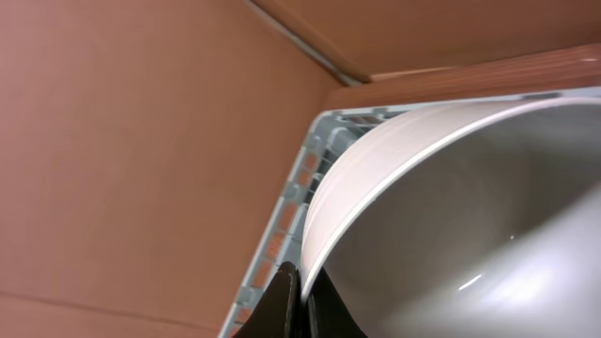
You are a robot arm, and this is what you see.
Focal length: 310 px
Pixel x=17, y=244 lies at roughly 47.0 cm from the camera.
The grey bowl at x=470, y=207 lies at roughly 13.0 cm from the camera.
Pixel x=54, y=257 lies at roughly 49.6 cm from the camera.
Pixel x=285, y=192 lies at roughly 52.0 cm from the camera.
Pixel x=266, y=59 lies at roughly 66.5 cm from the camera.
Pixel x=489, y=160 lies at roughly 11.9 cm from the camera.
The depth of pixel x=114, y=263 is 54.1 cm.
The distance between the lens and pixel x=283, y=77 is 69.2 cm.
